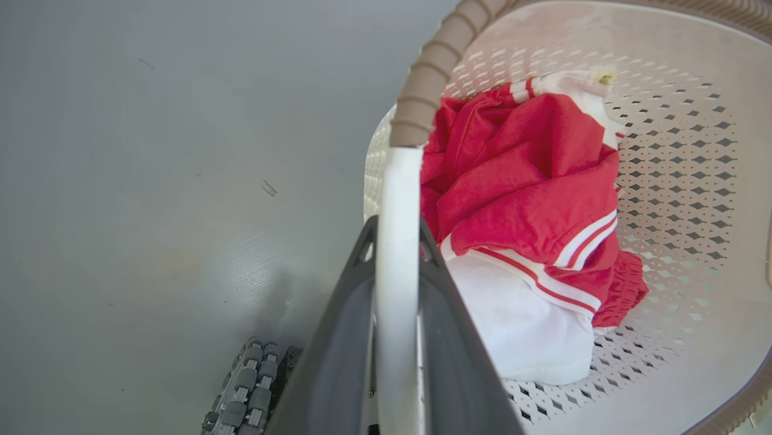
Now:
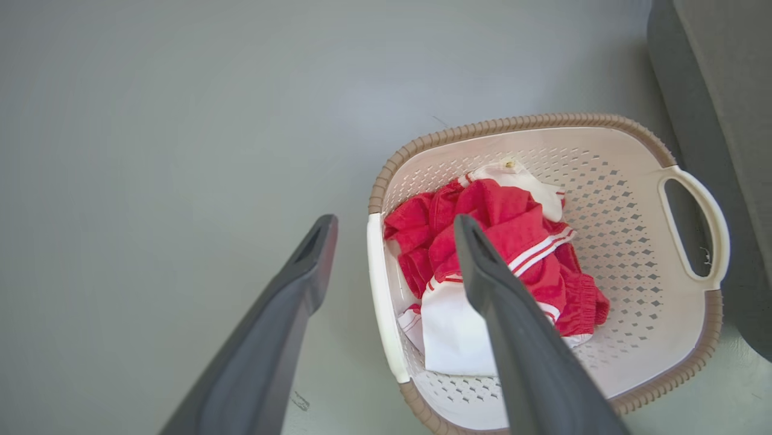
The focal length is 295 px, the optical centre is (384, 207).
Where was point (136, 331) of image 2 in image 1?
[117, 149]
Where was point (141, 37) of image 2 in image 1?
out of view
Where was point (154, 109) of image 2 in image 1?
out of view
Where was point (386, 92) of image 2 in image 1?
out of view
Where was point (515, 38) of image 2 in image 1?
out of view
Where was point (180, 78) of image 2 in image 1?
out of view
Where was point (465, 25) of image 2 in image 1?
out of view
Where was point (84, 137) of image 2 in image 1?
out of view
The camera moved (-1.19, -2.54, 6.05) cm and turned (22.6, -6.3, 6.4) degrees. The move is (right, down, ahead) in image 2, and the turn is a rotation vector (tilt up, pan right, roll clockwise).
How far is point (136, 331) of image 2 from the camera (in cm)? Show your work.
Same point in image 1: (117, 149)
Lens distortion: too large to triangulate
Depth ≈ 28.9 cm
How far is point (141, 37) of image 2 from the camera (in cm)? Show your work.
Same point in image 1: out of view, so can't triangulate
Depth ≈ 36.0 cm
